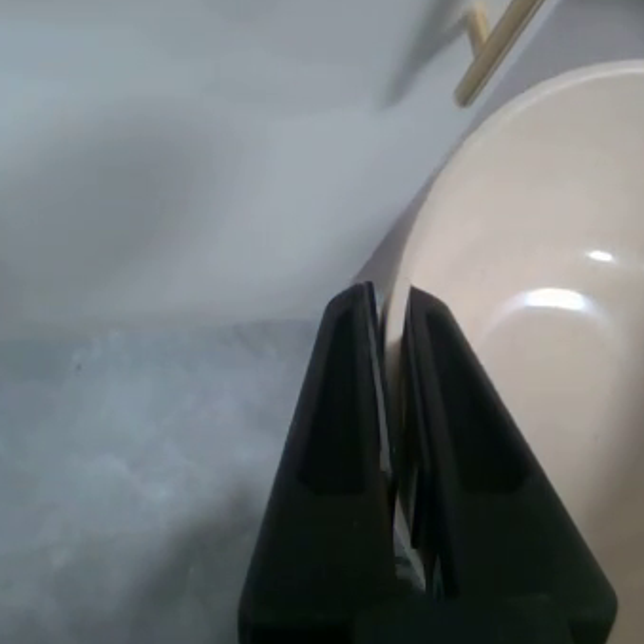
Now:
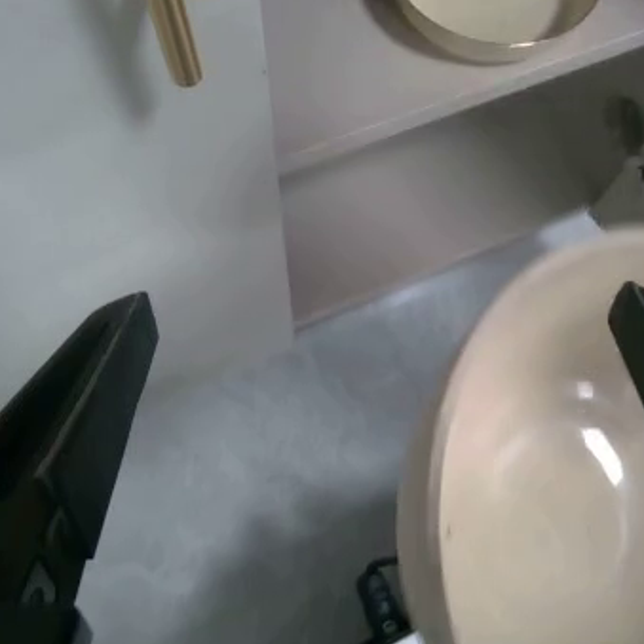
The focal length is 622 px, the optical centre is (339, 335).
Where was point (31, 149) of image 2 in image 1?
[311, 107]
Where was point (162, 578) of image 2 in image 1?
[140, 484]
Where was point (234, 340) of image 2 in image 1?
[291, 297]
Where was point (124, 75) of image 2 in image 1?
[403, 82]
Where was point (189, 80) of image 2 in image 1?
[465, 103]
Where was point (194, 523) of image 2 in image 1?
[182, 445]
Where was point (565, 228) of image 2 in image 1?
hidden
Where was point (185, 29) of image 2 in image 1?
[483, 77]
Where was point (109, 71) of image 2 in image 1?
[397, 77]
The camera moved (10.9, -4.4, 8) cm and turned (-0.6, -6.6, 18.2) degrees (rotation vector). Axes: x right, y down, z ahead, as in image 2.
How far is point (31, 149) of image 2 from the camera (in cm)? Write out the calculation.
Same point in image 1: (311, 107)
Lens distortion: small
Corrected for the turn = (311, 107) rotated by (0.6, 6.6, -18.2) degrees = (311, 110)
Disparity in x = 311 - 31 = 280 px
Pixels from centre = 311 - 339 = -28 px
Depth = (focal length * move right - pixels from centre * move ahead) / disparity = (622 * 10.9 - (-28) * 8) / 280 = (6779.8 - (-224)) / 280 = 7003.8 / 280 = 25.0 cm
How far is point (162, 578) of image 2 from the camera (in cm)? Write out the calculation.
Same point in image 1: (140, 484)
Lens distortion: small
Corrected for the turn = (140, 484) rotated by (0.6, 6.6, -18.2) degrees = (269, 516)
Disparity in x = 269 - 162 = 107 px
Pixels from centre = 269 - 339 = -70 px
Depth = (focal length * move right - pixels from centre * move ahead) / disparity = (622 * 10.9 - (-70) * 8) / 107 = (6779.8 - (-560)) / 107 = 7339.8 / 107 = 68.6 cm
